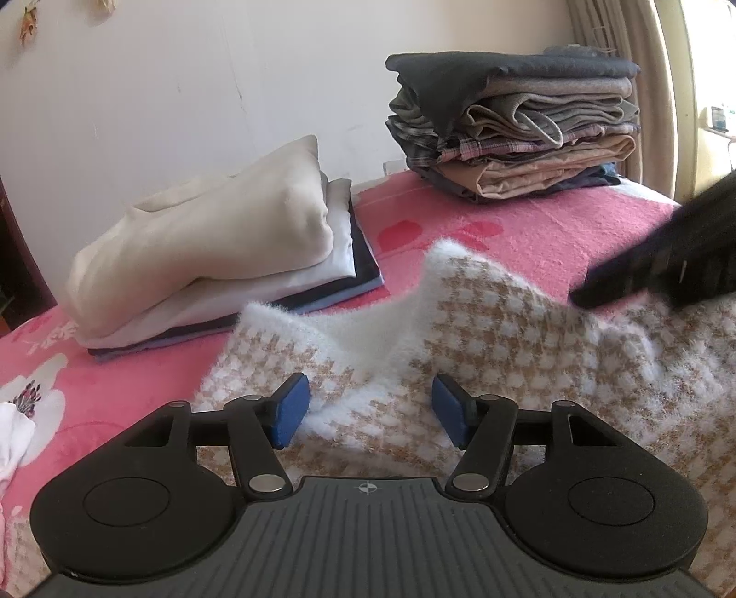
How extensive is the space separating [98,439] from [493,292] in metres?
0.263

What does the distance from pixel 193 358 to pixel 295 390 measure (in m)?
0.145

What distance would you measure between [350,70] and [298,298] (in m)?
1.047

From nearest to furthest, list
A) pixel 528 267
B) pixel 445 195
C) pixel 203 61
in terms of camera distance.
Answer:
pixel 528 267, pixel 445 195, pixel 203 61

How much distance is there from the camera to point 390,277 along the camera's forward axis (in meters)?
0.257

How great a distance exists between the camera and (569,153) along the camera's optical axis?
26.9 centimetres

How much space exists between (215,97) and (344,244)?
1.042 meters

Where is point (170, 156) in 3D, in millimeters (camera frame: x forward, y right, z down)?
(977, -690, -509)

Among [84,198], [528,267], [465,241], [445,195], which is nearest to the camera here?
[528,267]

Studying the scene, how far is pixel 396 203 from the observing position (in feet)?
1.212

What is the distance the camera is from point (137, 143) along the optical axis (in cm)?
91.7

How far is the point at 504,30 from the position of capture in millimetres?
906

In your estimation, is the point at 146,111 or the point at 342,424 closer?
the point at 342,424

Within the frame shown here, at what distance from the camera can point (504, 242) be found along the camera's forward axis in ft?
0.833

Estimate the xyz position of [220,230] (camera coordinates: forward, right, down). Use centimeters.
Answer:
(20.6, -9.7, -4.7)

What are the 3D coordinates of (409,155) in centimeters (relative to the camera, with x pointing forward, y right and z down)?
(37.9, 4.8, -17.3)

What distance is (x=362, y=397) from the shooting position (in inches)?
5.75

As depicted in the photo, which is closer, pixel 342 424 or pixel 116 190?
pixel 342 424

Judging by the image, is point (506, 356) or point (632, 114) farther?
point (632, 114)

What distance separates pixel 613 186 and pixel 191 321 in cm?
43.9

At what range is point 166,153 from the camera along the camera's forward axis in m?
0.967

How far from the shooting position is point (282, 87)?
37.24 inches

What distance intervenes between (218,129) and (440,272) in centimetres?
112.9
